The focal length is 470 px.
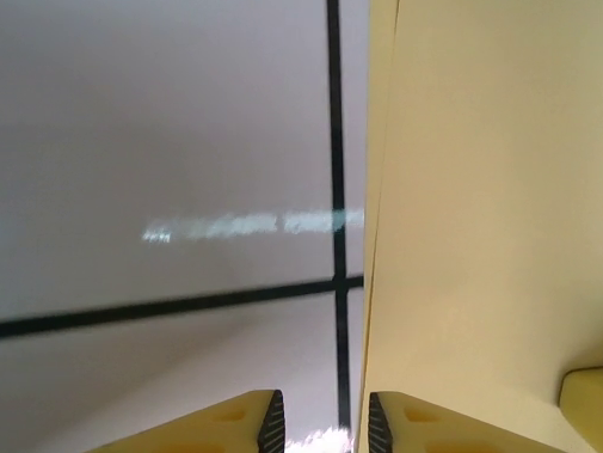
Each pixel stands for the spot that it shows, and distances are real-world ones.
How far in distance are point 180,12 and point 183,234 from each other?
0.156ft

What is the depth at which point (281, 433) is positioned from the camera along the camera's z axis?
0.283 ft

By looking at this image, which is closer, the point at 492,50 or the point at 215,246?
the point at 215,246

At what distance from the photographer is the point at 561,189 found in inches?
5.44

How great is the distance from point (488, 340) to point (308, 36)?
10.1 centimetres

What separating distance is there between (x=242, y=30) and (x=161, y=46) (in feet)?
0.062

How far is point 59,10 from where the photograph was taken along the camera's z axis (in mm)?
93

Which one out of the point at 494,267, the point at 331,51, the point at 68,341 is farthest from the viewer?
the point at 494,267

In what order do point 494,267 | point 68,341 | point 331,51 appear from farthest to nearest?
point 494,267 > point 331,51 > point 68,341

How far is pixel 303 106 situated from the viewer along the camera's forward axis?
0.116 m

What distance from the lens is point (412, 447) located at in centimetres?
6.7

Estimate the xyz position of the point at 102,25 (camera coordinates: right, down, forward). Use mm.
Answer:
(-40, -40, 97)

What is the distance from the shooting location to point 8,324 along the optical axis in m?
0.092

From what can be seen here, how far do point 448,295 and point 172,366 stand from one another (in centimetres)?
7.9

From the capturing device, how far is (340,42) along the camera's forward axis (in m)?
0.119

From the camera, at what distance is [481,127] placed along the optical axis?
13.3cm

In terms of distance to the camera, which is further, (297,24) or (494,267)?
(494,267)

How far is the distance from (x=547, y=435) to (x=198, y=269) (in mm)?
129

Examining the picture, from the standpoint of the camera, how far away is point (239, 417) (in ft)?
0.254

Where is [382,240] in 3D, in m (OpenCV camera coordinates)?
(0.022, 0.004, 0.127)

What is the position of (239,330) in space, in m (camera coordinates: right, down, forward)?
(-0.015, 0.025, 0.112)
